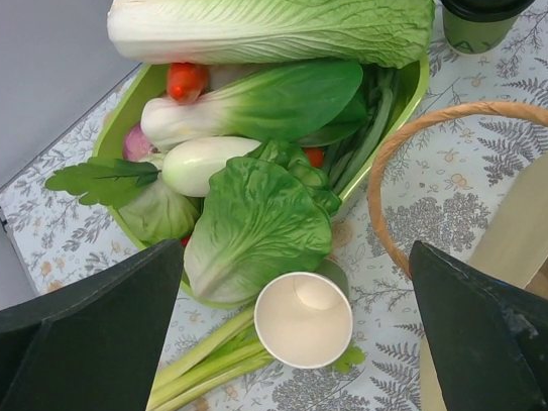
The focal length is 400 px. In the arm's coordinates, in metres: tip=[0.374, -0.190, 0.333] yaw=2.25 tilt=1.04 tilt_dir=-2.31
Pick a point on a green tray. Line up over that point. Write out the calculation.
Green tray: at (149, 85)
Where the gripper would land: (368, 257)
Gap right in the image ≈ -0.245 m
Gap up in the image ≈ 0.199 m
Image right, in the arm's axes = (cos(yaw), sin(yaw)) = (cos(2.25), sin(2.25)) = (-0.628, 0.778)
Image up, in the arm's axes = (-sin(yaw), cos(yaw)) = (-0.778, -0.628)
Move = gap right * image right + gap up * image up = -0.245 * (-0.628, 0.778) + 0.199 * (-0.778, -0.628) = (-0.001, -0.316) m
Target = tip + move = (0.374, -0.190) + (-0.001, -0.316) = (0.373, -0.506) m
Distance to move = sqrt((-0.001)^2 + (-0.316)^2) = 0.316 m
Already lined up (within 0.02 m)? 0.316 >= 0.02, so no
